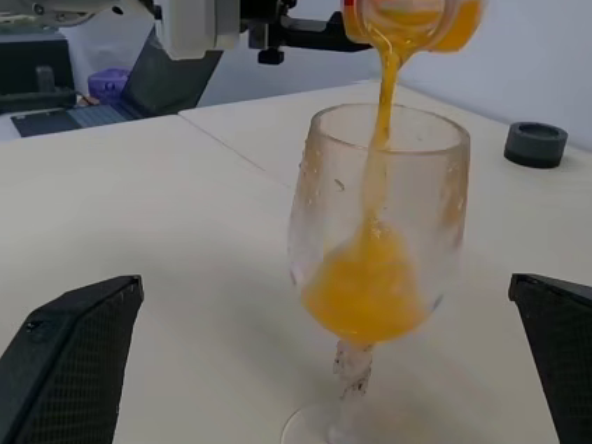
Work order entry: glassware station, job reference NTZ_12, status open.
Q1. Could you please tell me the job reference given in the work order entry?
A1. The job reference is NTZ_12.

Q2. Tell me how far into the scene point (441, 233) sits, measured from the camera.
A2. 209 millimeters

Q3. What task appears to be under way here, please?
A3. Pouring a drink

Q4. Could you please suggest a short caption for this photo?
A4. Pouring an orange liquid into a glass

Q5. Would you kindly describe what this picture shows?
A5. An orange liquid is being poured from a tilted container into a clear stemmed glass on a pale tabletop, with a dark gripper finger at each side and an open laptop in the background.

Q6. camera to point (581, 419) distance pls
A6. 82 millimeters

